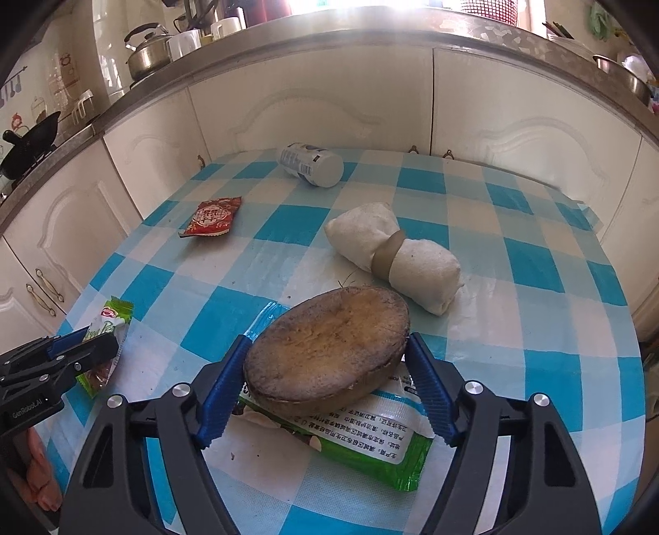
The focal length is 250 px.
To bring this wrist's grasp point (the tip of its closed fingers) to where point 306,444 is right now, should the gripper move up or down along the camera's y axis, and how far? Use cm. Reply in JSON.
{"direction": "down", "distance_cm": 4.9}

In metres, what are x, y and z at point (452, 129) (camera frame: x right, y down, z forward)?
(0.168, -0.199, 0.282)

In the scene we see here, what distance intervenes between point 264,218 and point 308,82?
0.224 metres

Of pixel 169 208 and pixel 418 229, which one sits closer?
pixel 418 229

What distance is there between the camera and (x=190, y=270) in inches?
7.90

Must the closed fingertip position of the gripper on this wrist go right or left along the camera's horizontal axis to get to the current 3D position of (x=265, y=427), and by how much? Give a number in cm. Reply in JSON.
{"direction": "left", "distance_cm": 3.6}

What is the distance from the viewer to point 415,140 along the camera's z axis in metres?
0.315

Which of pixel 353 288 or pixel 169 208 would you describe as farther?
pixel 169 208

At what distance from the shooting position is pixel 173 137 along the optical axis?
399 mm

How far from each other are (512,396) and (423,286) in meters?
0.088

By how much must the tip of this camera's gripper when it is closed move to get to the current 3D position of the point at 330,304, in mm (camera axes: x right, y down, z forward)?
(-1, -20, 2)

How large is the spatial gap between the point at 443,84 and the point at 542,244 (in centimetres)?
23.2

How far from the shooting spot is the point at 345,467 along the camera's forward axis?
9.6cm

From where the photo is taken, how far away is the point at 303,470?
0.314ft

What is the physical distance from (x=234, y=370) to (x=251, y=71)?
402 millimetres

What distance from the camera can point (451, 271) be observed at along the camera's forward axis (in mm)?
130

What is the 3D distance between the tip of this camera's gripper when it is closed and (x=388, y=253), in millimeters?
62

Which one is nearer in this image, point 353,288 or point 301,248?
point 353,288

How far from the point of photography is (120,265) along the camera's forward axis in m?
0.222

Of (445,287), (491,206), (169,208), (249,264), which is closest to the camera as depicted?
(445,287)

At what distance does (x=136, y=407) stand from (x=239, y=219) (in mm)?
212

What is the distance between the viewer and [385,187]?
0.851 feet

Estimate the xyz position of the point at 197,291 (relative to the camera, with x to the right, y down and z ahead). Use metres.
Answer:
(-0.107, 0.015, 0.183)

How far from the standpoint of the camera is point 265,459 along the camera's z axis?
0.327 feet

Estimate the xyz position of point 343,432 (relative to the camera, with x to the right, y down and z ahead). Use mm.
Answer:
(5, 70, 95)

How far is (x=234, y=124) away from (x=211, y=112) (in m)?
0.056

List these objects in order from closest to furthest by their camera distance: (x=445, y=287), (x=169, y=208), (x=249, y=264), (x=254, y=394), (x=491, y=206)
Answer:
(x=254, y=394) < (x=445, y=287) < (x=249, y=264) < (x=491, y=206) < (x=169, y=208)
